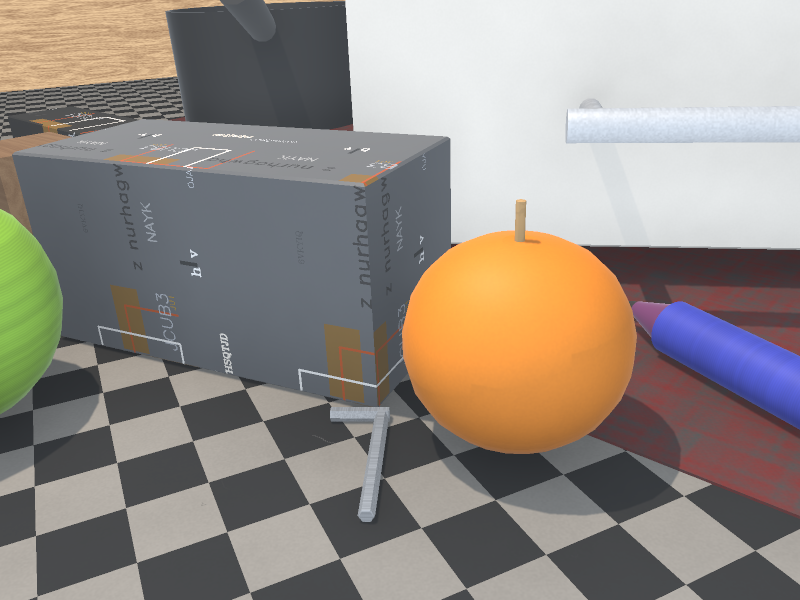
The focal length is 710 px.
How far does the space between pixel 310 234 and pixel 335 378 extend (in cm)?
4.5

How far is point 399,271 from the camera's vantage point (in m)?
0.208

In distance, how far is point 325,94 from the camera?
0.583 m

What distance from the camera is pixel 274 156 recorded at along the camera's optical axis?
0.697ft

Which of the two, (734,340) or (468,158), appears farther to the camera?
(468,158)

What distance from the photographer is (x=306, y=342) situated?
8.27 inches

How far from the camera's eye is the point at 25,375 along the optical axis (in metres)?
0.198

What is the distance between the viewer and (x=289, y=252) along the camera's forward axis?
19.9 cm

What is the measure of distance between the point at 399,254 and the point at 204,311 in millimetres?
65

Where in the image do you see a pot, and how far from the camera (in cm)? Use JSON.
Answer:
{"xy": [265, 65], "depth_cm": 55.6}

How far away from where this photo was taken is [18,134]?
48.7 cm

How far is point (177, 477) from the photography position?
0.185 meters

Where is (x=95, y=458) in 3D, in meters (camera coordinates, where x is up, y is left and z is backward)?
(-0.043, 0.083, -0.194)

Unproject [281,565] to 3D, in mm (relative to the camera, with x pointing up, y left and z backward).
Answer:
(-58, 26, -156)

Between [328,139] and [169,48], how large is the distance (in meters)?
3.457

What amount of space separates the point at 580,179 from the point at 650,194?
27 mm

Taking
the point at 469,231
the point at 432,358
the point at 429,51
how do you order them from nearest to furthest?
the point at 432,358
the point at 429,51
the point at 469,231

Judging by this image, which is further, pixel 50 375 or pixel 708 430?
pixel 50 375
